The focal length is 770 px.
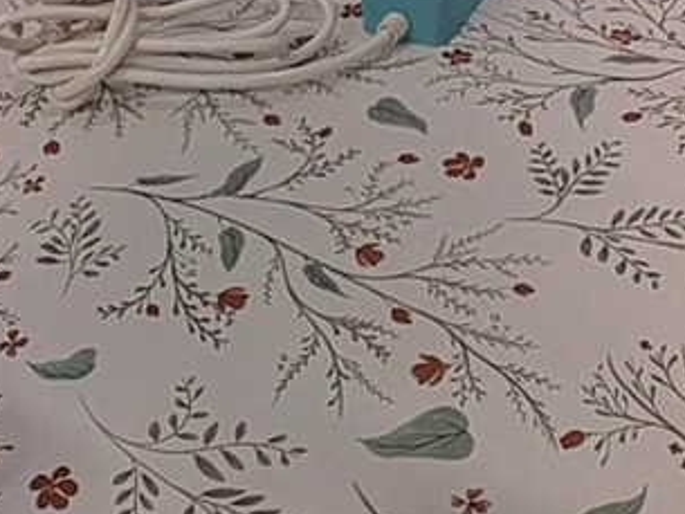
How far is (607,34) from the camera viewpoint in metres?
0.37

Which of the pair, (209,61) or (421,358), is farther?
(209,61)

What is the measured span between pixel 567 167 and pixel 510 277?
2.56 inches

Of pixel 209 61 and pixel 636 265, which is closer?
pixel 636 265

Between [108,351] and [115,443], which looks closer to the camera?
[115,443]

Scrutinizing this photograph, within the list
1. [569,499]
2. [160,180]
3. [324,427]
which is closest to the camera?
[569,499]

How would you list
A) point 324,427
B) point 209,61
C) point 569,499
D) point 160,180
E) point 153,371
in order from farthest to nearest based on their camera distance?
point 209,61 > point 160,180 > point 153,371 > point 324,427 > point 569,499

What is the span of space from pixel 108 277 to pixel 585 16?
0.901ft

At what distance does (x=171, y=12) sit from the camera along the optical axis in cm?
40.8

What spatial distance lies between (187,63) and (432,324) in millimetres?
188

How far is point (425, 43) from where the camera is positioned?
37.5 cm

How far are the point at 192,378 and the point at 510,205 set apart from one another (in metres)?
0.14

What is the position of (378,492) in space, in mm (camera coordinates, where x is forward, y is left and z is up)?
(222, -11, -71)

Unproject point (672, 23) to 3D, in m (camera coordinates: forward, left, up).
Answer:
(0.372, -0.177, 0.123)

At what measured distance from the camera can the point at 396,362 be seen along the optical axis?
253 millimetres

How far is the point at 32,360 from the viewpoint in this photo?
0.27m

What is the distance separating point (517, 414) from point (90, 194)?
0.675ft

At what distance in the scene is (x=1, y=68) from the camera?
41.7cm

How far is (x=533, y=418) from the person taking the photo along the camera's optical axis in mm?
233

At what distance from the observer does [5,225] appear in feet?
1.05

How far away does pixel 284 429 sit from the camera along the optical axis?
0.788 ft

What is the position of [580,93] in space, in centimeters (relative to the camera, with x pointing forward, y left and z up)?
(33.8, -11.1, 7.5)
